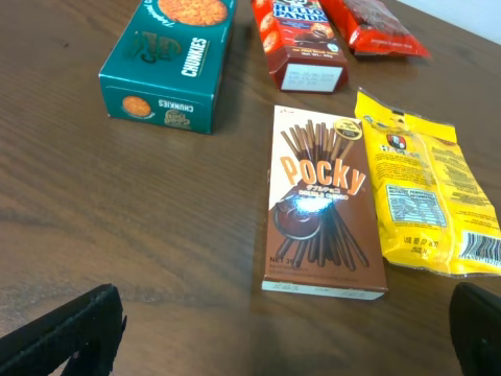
Prompt: Which is nearer to the camera, would you say: the teal box at [160, 76] or the brown box at [324, 261]?
Response: the brown box

Prompt: I'm about to grab the brown box at [324, 261]. How wide is it, in cm?
Response: 7.2 cm

Prompt: how far between the brown box at [324, 261] and the teal box at [160, 76]
(Unit: cm)
Response: 17.0 cm

